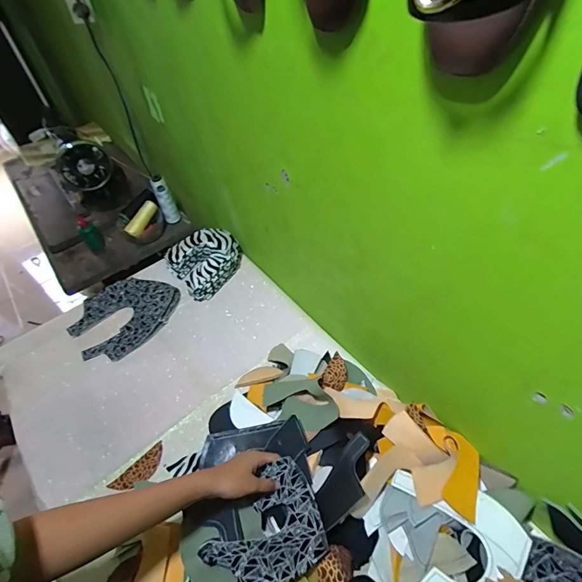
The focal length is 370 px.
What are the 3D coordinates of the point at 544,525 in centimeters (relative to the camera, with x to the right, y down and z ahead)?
(35.6, 32.9, 51.6)

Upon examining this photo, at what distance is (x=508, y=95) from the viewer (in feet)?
0.883

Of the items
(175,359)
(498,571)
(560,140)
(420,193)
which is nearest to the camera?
(560,140)

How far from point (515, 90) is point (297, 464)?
0.543 meters

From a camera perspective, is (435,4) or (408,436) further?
(408,436)

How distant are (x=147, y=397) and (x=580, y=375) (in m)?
0.685

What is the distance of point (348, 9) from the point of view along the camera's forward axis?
1.057 feet

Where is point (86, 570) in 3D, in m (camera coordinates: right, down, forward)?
(-0.302, 0.412, 0.543)

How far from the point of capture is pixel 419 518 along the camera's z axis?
19.78 inches

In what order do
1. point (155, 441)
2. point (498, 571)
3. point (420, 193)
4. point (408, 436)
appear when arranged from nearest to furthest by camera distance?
point (420, 193) → point (498, 571) → point (408, 436) → point (155, 441)

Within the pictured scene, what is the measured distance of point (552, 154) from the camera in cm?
26.5

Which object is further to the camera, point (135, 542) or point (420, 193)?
point (135, 542)

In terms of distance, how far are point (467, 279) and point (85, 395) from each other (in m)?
0.722

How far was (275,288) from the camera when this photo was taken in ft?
2.961

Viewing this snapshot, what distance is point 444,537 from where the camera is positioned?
501 mm

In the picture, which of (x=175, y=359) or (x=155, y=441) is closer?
(x=155, y=441)

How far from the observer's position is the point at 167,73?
2.609 ft

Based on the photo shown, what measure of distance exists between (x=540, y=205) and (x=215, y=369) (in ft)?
2.066

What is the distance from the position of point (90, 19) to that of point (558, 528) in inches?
50.39

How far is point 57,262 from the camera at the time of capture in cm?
100.4

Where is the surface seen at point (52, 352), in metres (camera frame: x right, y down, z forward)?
(-0.521, 0.134, 0.803)

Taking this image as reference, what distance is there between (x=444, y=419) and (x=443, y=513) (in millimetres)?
147

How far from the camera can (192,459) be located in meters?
0.647
